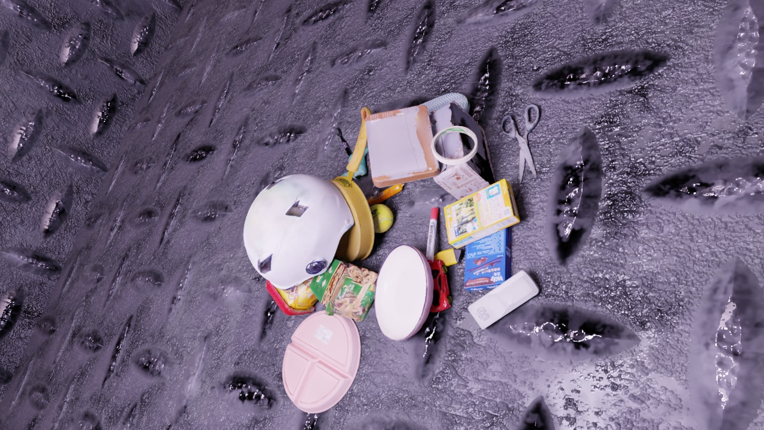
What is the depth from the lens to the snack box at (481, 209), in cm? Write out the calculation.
Opposite edges: (446, 228), (514, 199)
Real size across the view ≈ 14.3 cm
Size in the image = √((514 − 446)² + (228 − 199)²) = 74 px
Focal length ≈ 550 px
Depth = focal length × real size ÷ size in the image = 550 × 14.3 ÷ 74 = 106.3 cm
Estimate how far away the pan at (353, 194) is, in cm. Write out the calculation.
Opposite edges: (361, 109), (366, 257)
Real size across the view ≈ 33.0 cm
Size in the image = √((366 − 361)² + (257 − 109)²) = 148 px
Depth = focal length × real size ÷ size in the image = 550 × 33.0 ÷ 148 = 122.6 cm
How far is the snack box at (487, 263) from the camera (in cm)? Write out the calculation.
Opposite edges: (509, 227), (467, 290)
Real size across the view ≈ 14.3 cm
Size in the image = √((509 − 467)² + (290 − 227)²) = 76 px
Depth = focal length × real size ÷ size in the image = 550 × 14.3 ÷ 76 = 103.5 cm
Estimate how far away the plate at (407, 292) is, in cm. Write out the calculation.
Opposite edges: (408, 245), (400, 340)
Real size across the view ≈ 19.0 cm
Size in the image = √((408 − 400)² + (340 − 245)²) = 95 px
Depth = focal length × real size ÷ size in the image = 550 × 19.0 ÷ 95 = 110.0 cm
